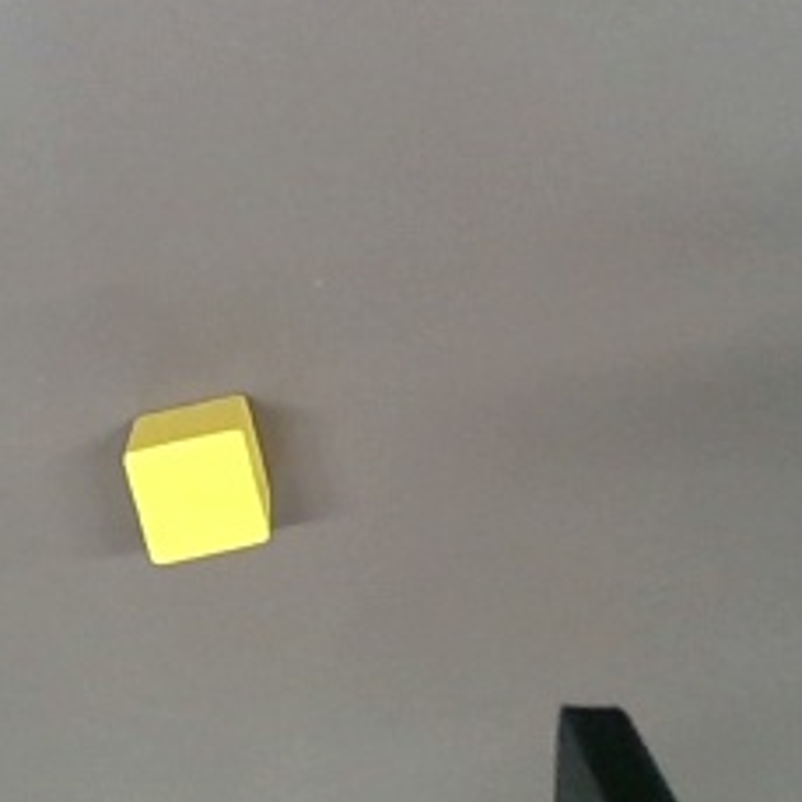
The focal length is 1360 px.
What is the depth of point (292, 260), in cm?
57.5
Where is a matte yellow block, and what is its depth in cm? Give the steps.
Position in the image: (194, 453)
Endpoints: (135, 495), (261, 465)
Apparent size = √((261 - 135)² + (495 - 465)²) = 130 px
Real size ≈ 5.2 cm
Distance from the camera = focal length · real size / apparent size = 1360 · 5.2 / 130 = 54.4 cm
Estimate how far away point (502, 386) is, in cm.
58.4
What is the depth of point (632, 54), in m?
0.56
